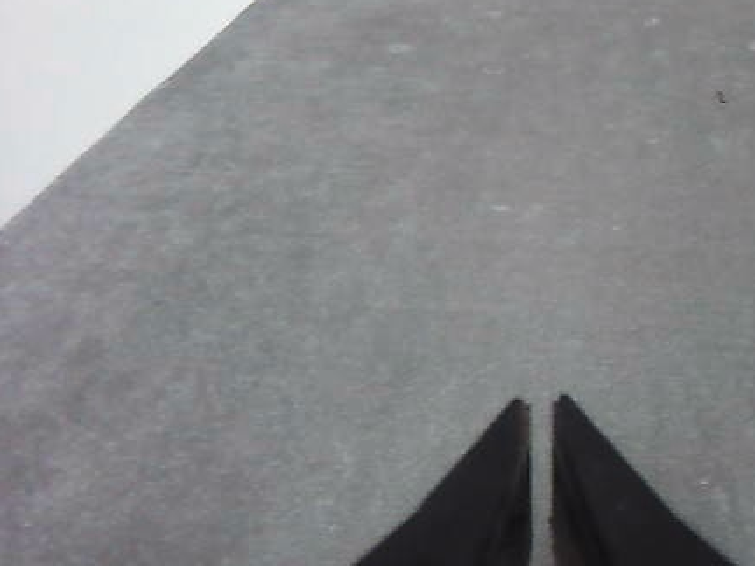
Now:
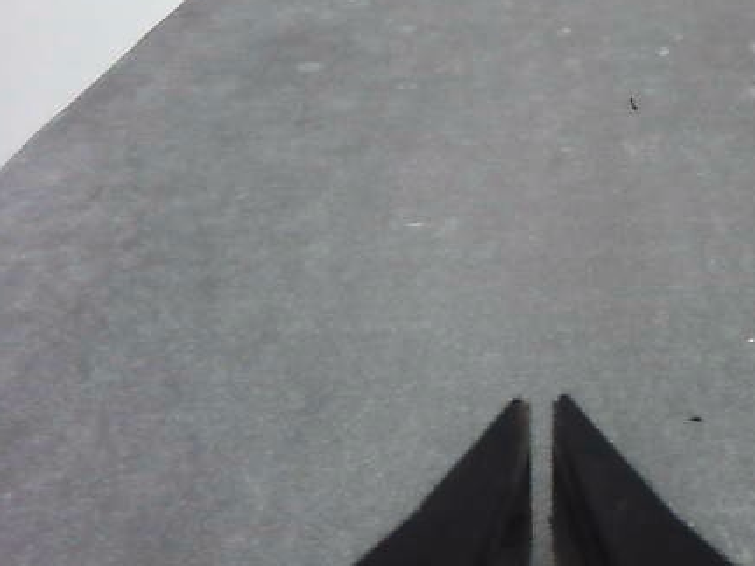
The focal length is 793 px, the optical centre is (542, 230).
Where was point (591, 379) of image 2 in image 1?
[673, 373]
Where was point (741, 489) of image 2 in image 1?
out of view
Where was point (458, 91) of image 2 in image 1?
[544, 78]
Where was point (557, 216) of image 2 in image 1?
[642, 207]
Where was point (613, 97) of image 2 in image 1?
[701, 90]
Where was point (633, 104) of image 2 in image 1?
[721, 98]
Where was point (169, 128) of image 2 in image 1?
[265, 102]
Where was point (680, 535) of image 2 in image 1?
on the gripper
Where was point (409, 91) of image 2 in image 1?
[496, 76]
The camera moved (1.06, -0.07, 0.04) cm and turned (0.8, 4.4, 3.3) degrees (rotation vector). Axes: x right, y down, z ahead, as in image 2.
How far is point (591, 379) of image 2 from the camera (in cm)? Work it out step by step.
In image 1: (673, 373)
Lens distortion: small
Without the rotation = (673, 373) rotated by (-0.8, -4.4, -3.3) degrees = (620, 377)
Parallax in x = 620 - 591 = 29 px
Pixels from centre = 620 - 542 = 78 px
Depth = (focal length * move right - pixels from centre * move ahead) / parallax = (793 * 1.06 - 78 * 0.04) / 29 = (840.58 - 3.12) / 29 = 837.46 / 29 = 28.9 cm
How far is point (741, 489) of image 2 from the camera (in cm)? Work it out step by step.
In image 1: out of view, so can't triangulate
Depth by eye ~ 24.9 cm
